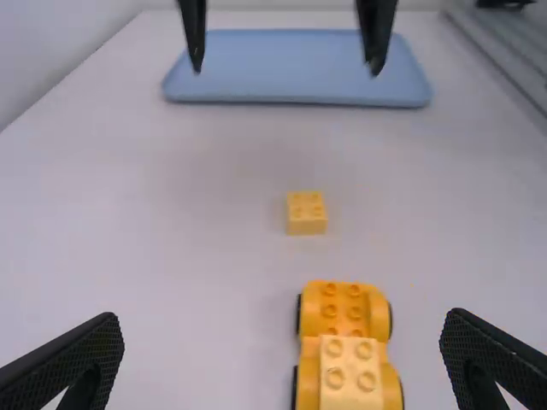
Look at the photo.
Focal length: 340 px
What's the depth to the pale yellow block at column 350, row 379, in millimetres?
173mm
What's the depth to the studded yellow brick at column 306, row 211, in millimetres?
286mm
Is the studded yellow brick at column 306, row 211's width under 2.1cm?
No
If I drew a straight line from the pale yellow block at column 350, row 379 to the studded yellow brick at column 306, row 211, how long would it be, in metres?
0.144m
